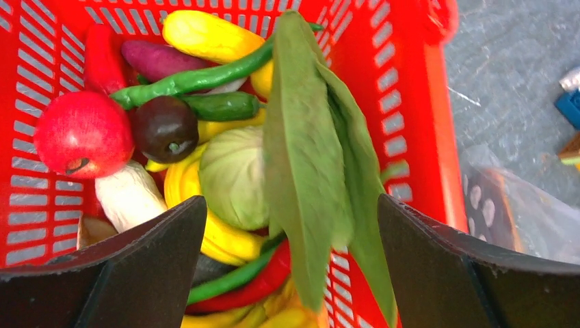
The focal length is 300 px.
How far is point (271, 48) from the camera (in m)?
0.30
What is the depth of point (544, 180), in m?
0.46
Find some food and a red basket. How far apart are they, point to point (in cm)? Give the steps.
Food: pixel (83, 139), depth ≈ 24.0 cm
Red basket: pixel (383, 37), depth ≈ 20.6 cm
Offset across the image ≈ 24.5 cm
Depth offset = 24.0 − 20.6 = 3.4 cm
Distance = √(offset across the image² + depth offset²) = √(24.5² + 3.4²) = 24.7 cm
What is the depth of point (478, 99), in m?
0.46
